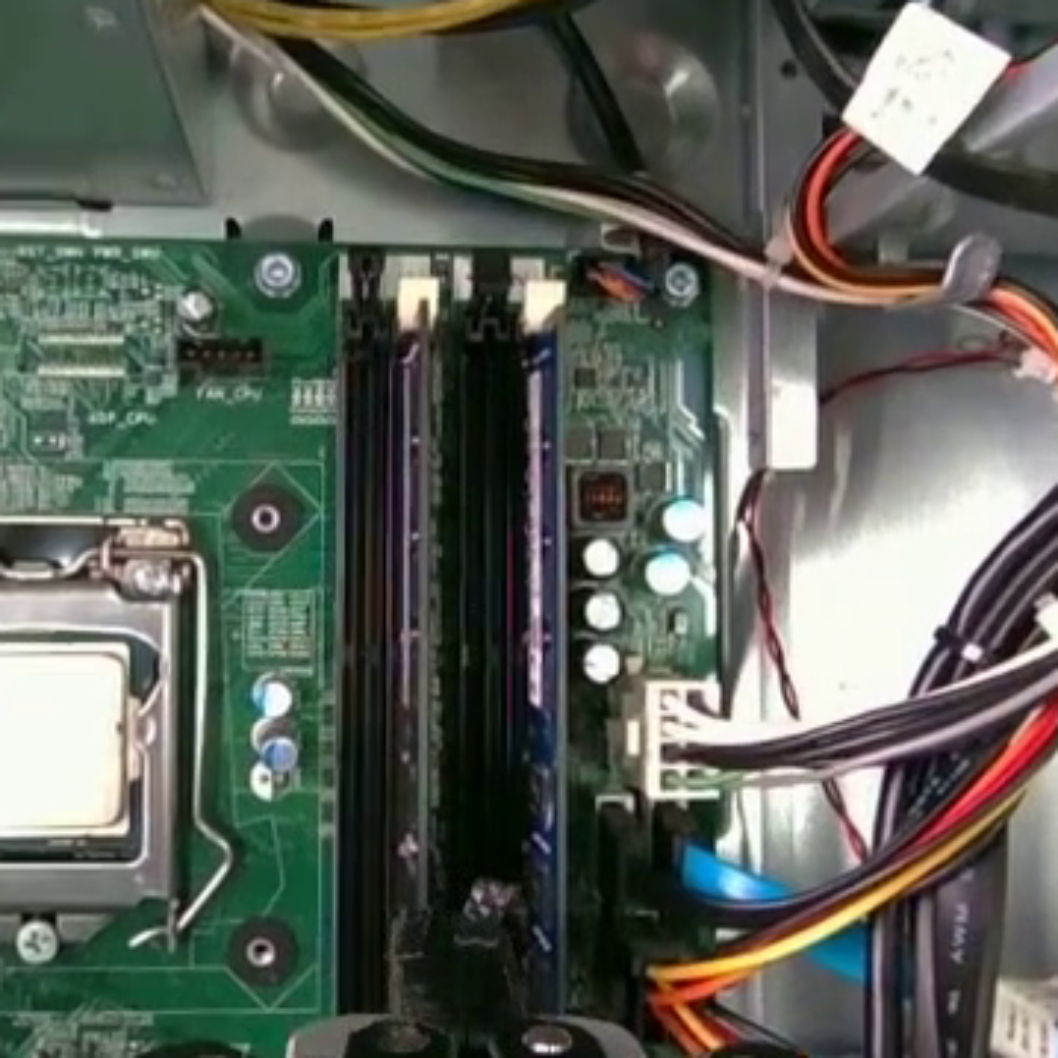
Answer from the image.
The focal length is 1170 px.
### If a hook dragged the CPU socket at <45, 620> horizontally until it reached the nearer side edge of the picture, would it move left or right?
left

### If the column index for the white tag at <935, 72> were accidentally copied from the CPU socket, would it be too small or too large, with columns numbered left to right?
too small

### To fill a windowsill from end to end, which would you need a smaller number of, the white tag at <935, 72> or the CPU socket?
the CPU socket

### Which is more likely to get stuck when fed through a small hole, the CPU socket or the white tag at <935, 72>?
the CPU socket

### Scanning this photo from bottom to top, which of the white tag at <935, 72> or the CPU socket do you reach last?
the white tag

